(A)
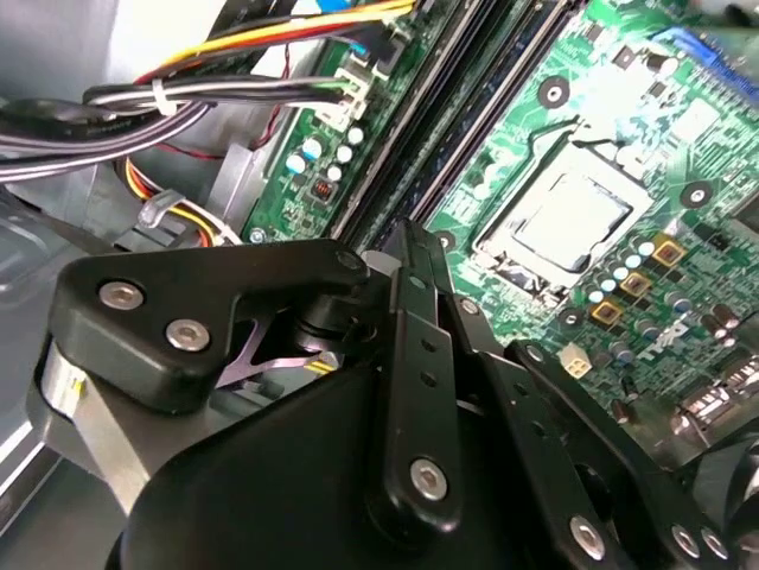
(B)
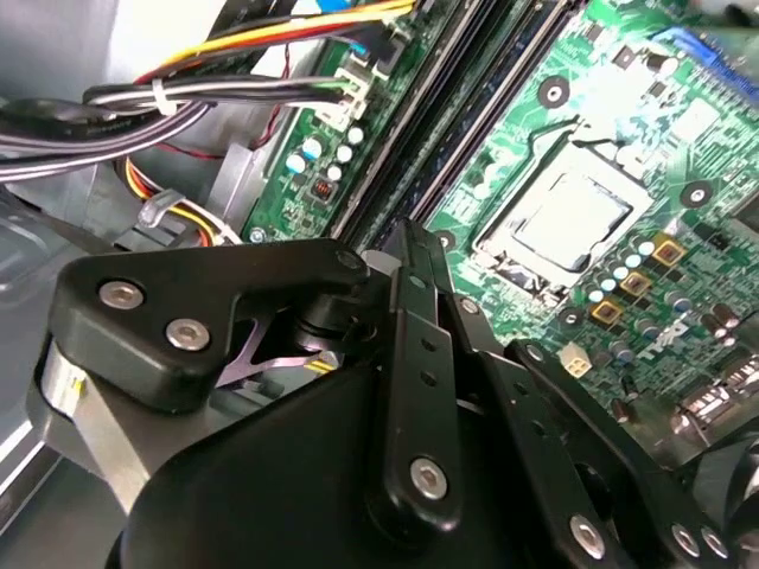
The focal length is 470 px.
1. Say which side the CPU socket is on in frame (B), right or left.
right
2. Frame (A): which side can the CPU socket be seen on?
right
